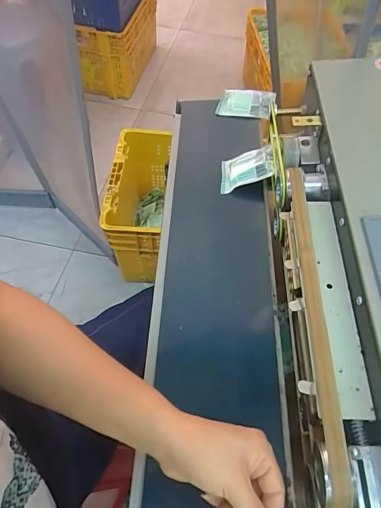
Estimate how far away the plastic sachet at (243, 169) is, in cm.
53.8
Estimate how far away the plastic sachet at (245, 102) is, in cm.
64.7
